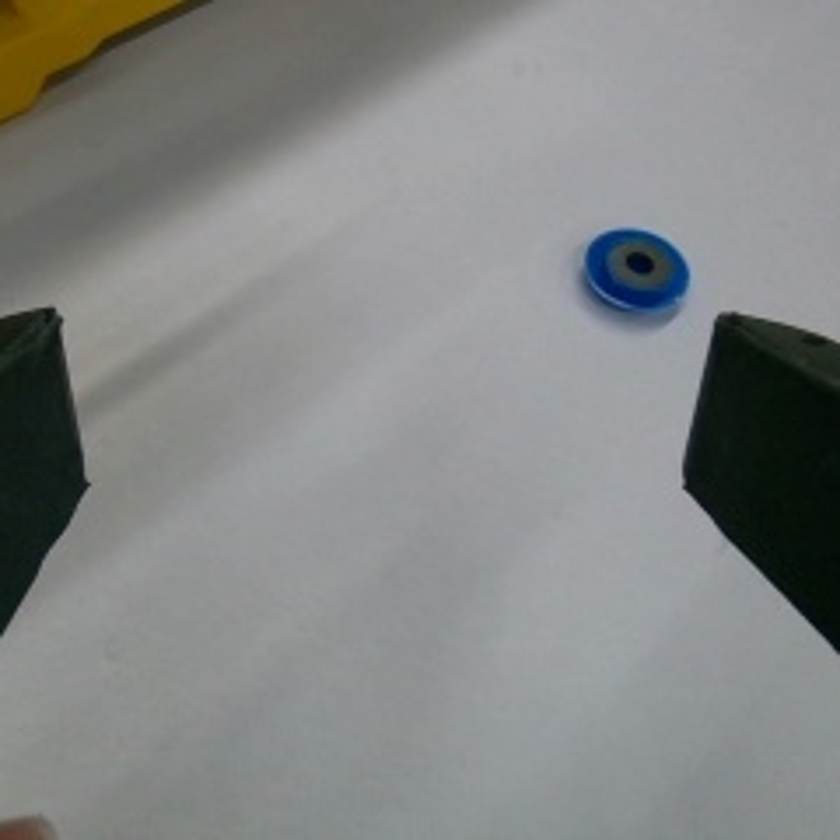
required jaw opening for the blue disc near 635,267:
29 mm.
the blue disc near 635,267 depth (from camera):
218 mm.
